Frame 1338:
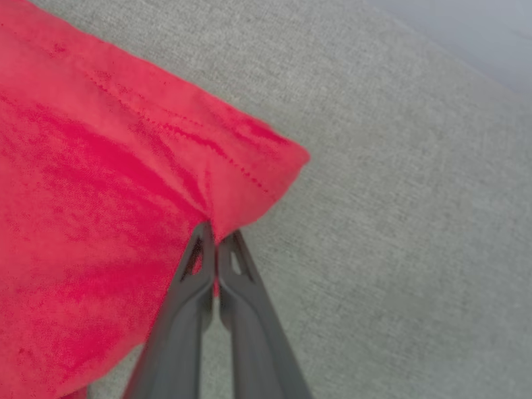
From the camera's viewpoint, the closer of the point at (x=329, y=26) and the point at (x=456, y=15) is the point at (x=329, y=26).
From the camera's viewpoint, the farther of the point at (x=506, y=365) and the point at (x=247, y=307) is the point at (x=506, y=365).
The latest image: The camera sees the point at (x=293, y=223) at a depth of 14.9 cm.
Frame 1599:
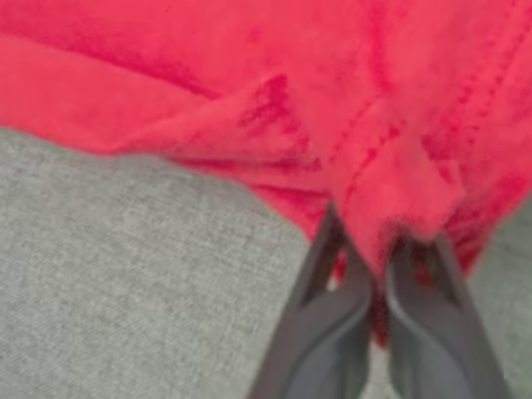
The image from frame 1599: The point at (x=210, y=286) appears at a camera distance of 14.9 cm.
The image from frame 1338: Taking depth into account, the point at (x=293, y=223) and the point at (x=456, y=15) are 31.9 cm apart.
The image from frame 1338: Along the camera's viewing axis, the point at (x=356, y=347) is 15.1 cm out.
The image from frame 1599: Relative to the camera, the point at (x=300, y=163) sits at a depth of 13.3 cm.
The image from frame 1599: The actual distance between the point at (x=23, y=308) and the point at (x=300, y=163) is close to 8.3 cm.
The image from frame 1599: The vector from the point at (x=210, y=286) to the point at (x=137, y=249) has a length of 2.1 cm.
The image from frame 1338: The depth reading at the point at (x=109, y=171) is 12.7 cm.
